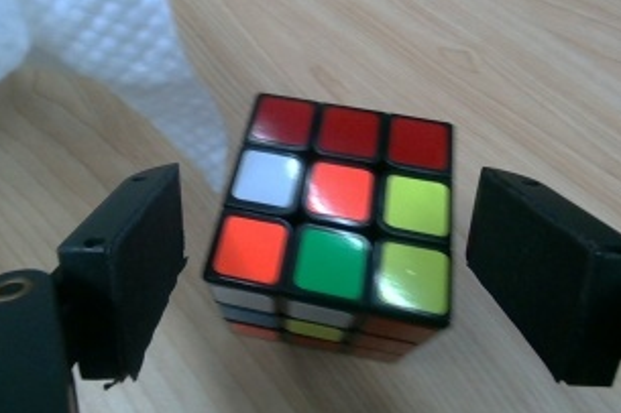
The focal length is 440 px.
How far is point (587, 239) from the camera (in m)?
0.070
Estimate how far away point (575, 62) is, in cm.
20.5
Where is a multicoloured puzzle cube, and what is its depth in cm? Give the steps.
Location: (330, 224)
Endpoints: (225, 205), (450, 241)
Size in pixels = sqrt((450 - 225)^2 + (241 - 205)^2) = 228 px
True size: about 5.2 cm
Distance = focal length * true size / size in pixels = 440 * 5.2 / 228 = 10.0 cm
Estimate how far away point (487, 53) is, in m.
0.208
